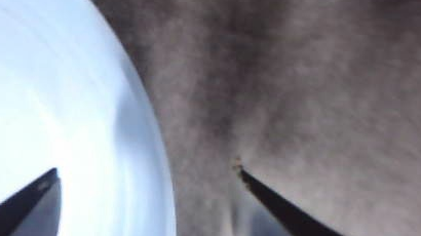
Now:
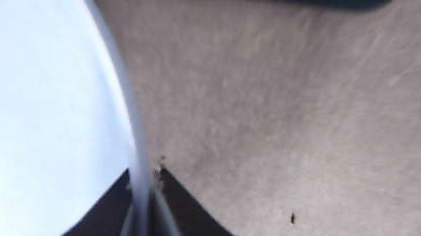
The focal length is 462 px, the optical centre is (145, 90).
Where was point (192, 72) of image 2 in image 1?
[181, 94]
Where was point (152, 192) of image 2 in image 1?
on the gripper
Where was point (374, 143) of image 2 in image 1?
out of view
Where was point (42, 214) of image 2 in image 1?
out of view
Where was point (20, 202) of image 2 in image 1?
out of view
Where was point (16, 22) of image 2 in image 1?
out of view
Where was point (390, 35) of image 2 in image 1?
out of view
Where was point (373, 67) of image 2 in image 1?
out of view
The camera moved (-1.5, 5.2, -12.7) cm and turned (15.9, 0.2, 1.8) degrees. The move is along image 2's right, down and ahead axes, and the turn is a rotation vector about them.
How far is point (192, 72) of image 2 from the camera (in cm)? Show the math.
Same point in image 1: (181, 94)
Lens distortion: small
Without the rotation = (181, 94) rotated by (-15.9, -0.2, -1.8) degrees = (183, 225)
Parallax in y = 225 - 72 = 153 px
Pixels from centre = 225 - 90 = 135 px
Depth = (focal length * move down - pixels from centre * move ahead) / parallax = (462 * 5.2 - 135 * (-12.7)) / 153 = (2402.4 - (-1714.5)) / 153 = 4116.9 / 153 = 26.9 cm
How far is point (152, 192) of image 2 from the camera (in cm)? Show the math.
Same point in image 1: it moves with the camera, so can't triangulate
Estimated depth ≈ 11.5 cm
